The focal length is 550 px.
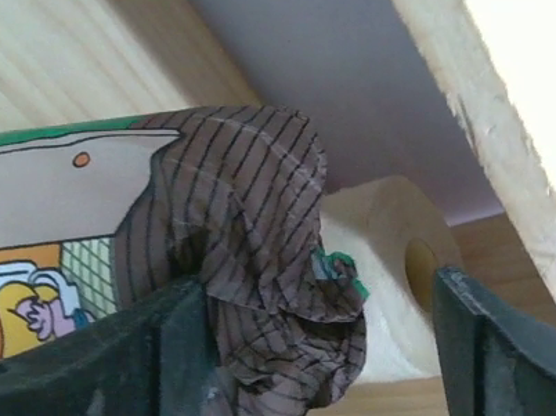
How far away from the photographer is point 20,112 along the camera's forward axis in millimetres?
261

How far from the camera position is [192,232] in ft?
0.414

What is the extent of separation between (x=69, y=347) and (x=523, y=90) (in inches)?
4.14

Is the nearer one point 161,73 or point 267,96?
point 161,73

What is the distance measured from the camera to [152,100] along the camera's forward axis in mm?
320

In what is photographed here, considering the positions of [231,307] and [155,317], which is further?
[231,307]

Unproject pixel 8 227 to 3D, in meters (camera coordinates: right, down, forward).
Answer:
(-0.062, 0.005, 0.134)

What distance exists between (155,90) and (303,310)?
0.229 metres

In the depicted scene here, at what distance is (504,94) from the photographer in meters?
0.112

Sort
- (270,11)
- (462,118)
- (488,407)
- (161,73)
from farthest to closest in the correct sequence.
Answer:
(270,11)
(161,73)
(462,118)
(488,407)

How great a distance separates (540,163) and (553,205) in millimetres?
13

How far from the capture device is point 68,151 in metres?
0.139

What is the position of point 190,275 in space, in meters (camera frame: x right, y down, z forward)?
(-0.020, 0.016, 0.131)

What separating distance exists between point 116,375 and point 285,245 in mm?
53

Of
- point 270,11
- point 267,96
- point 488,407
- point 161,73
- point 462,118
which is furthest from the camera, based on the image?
point 267,96

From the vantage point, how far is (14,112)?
0.850 feet

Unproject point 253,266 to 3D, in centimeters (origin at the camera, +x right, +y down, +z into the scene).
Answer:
(-0.5, 1.3, 12.5)

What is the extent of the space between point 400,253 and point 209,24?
0.216m

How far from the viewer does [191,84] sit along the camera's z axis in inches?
13.63

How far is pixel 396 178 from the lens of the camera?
0.293 meters

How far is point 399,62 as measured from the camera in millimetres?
350

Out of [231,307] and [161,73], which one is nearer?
[231,307]

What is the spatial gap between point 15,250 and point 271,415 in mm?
71
